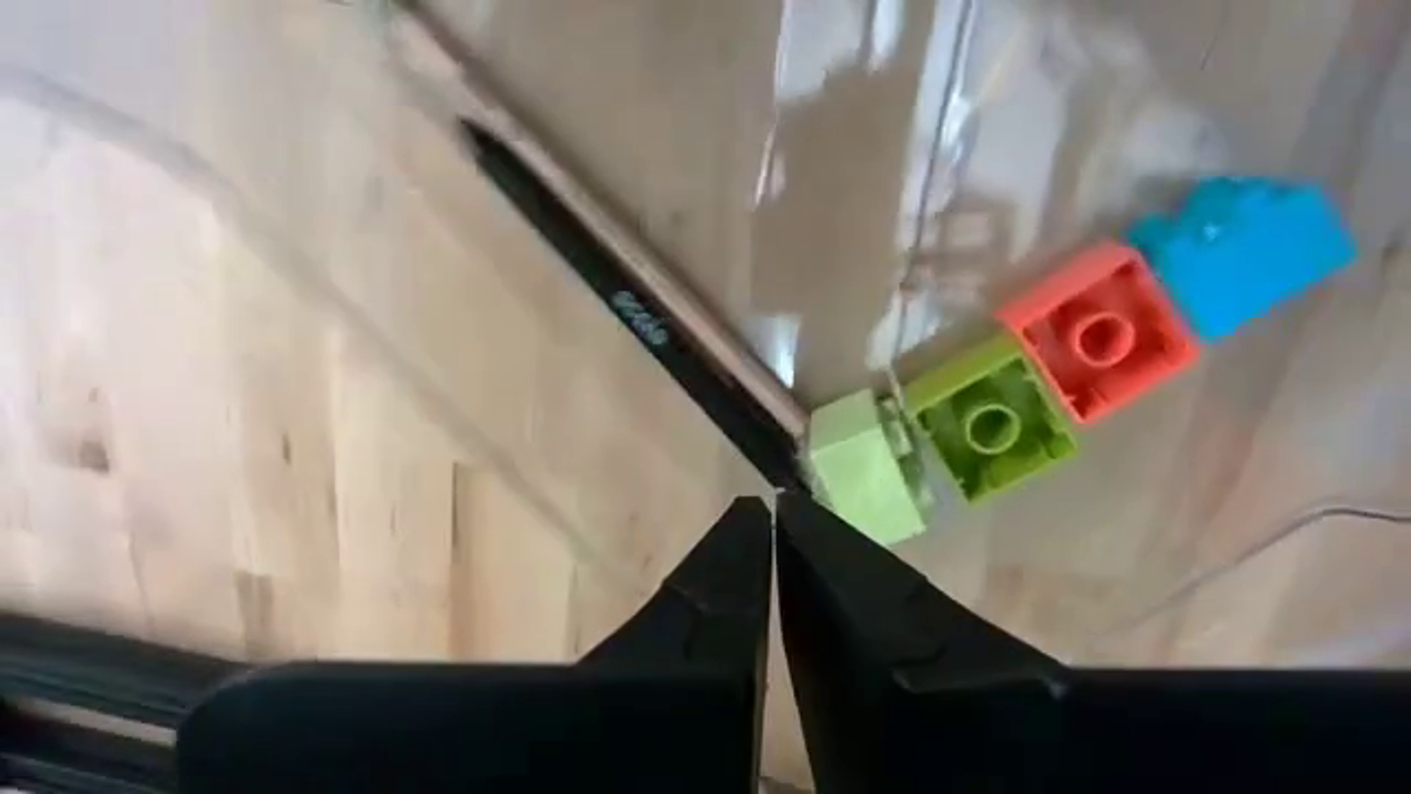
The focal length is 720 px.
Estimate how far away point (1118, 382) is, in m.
0.173
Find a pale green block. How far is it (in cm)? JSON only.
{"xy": [865, 462], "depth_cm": 17.9}
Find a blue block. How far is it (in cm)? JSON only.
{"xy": [1257, 241], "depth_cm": 15.0}
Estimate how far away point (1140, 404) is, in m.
0.197
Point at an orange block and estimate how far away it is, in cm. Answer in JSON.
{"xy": [1099, 329], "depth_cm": 17.2}
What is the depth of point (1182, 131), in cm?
17.4
